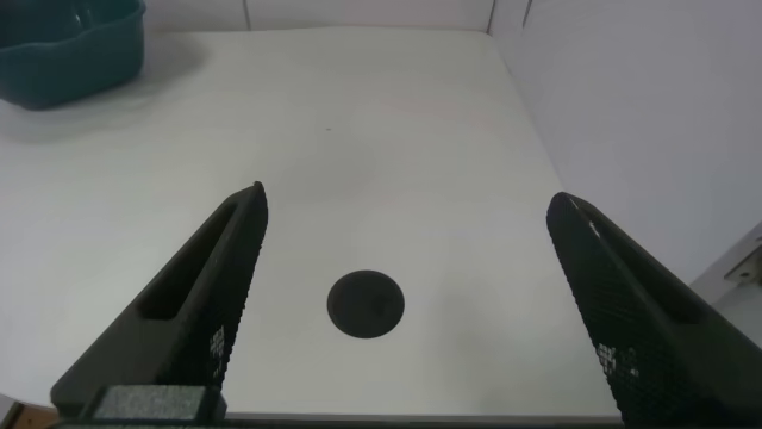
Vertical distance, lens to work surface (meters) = 0.258
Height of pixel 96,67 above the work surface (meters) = 0.040
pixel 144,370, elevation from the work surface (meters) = 0.191
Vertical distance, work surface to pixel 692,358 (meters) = 0.191
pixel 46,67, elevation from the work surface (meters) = 0.056
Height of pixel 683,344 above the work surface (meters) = 0.190
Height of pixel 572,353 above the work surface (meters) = 0.000
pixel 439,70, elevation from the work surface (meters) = 0.000
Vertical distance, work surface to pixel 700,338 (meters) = 0.190
